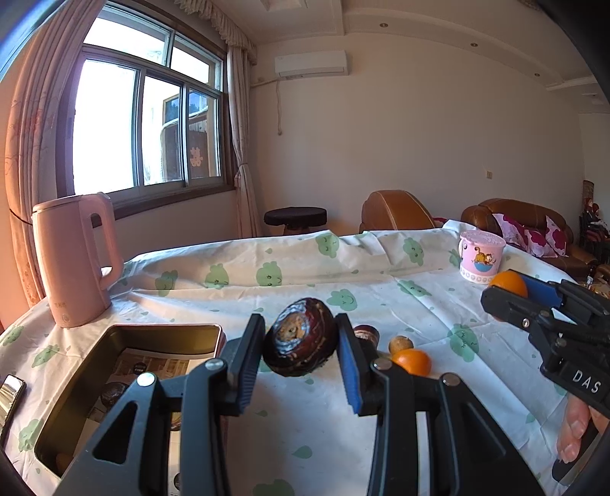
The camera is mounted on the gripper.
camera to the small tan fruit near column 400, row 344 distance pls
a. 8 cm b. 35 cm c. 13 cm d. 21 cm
d
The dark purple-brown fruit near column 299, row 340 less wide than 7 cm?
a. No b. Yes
b
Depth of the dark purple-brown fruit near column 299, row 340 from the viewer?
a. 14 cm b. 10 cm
b
